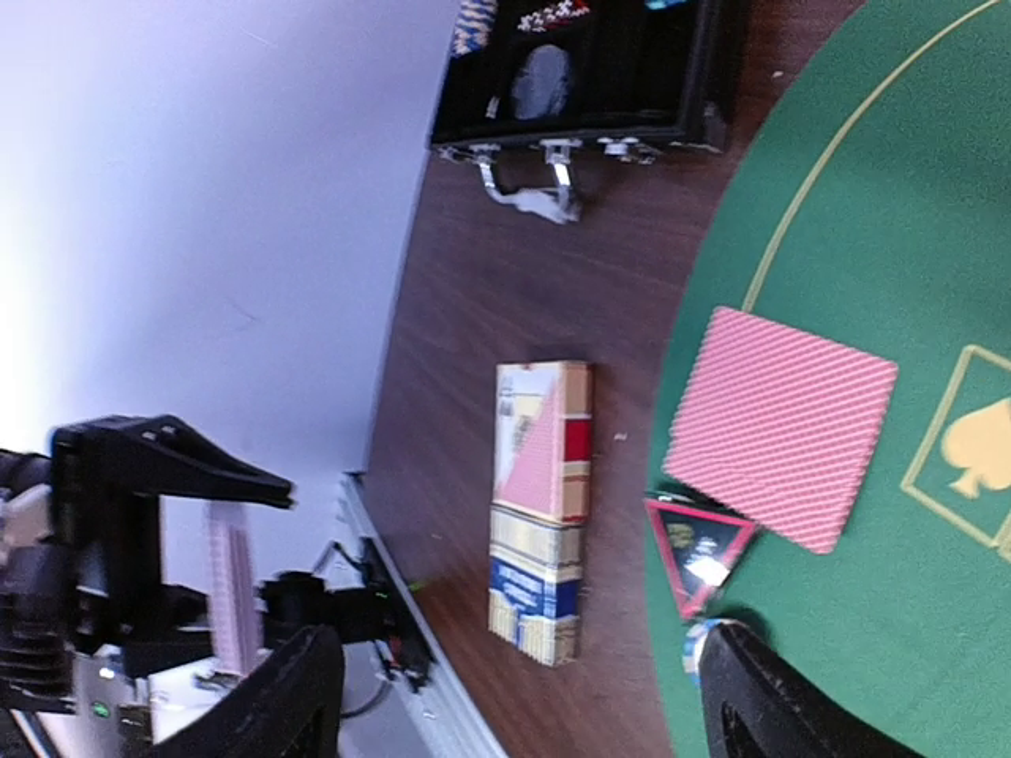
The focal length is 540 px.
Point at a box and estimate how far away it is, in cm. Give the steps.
Pixel: (542, 417)
Edge pixels: (540, 518), (545, 363)
Span in pixels = sqrt((545 - 540)^2 + (518 - 363)^2) = 155 px
True span: about 9.0 cm
Depth = focal length * true span / span in pixels = 540 * 9.0 / 155 = 31.4 cm
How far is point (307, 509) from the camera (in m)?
0.697
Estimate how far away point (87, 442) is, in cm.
15.9
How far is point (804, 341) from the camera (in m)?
0.191
